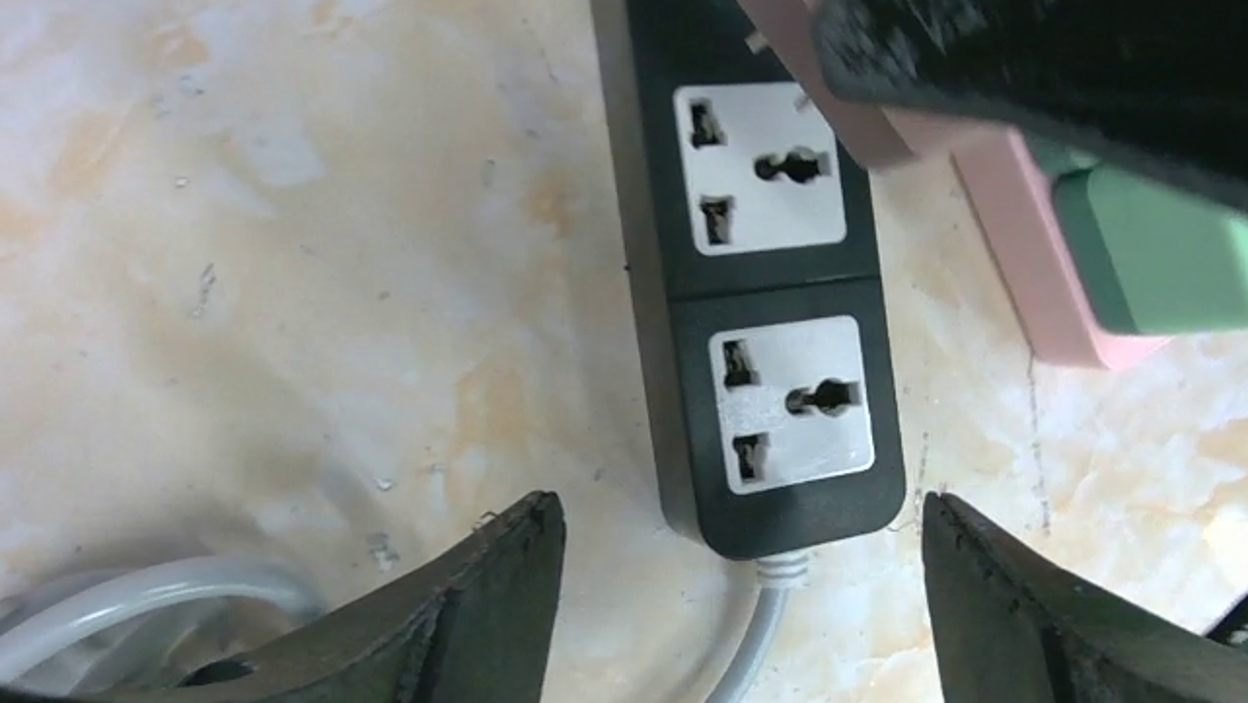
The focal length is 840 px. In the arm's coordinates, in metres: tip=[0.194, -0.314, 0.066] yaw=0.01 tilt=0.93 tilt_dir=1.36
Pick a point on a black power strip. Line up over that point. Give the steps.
Black power strip: pixel (781, 480)
Spot straight below the gripper: (708, 504)
Error right in the picture: about 0.016 m
Error up in the picture: about 0.005 m
Picture right, in the arm's axes = (cos(yaw), sin(yaw)) = (cos(0.01), sin(0.01)) = (1.000, 0.010)
Picture up, in the arm's axes = (-sin(yaw), cos(yaw)) = (-0.010, 1.000)
Move = error right * picture right + error up * picture up = 0.016 * (1.000, 0.010) + 0.005 * (-0.010, 1.000) = (0.016, 0.005) m
Goal = tip + move = (0.194, -0.314) + (0.016, 0.005) = (0.210, -0.309) m
Distance to move = sqrt(0.016^2 + 0.005^2) = 0.017 m
Lined up before the move (within 0.02 m)? 0.017 < 0.02, so yes
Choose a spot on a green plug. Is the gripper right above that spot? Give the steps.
Green plug: pixel (1190, 269)
Spot straight below the gripper: (708, 504)
Error right in the picture: about 0.093 m
Error up in the picture: about 0.049 m
Picture right, in the arm's axes = (cos(yaw), sin(yaw)) = (cos(0.01), sin(0.01)) = (1.000, 0.010)
Picture up, in the arm's axes = (-sin(yaw), cos(yaw)) = (-0.010, 1.000)
Move = error right * picture right + error up * picture up = 0.093 * (1.000, 0.010) + 0.049 * (-0.010, 1.000) = (0.093, 0.050) m
Goal = tip + move = (0.194, -0.314) + (0.093, 0.050) = (0.287, -0.264) m
Distance to move = sqrt(0.093^2 + 0.050^2) = 0.106 m
Lined up (within 0.02 m)? 0.106 >= 0.02, so no
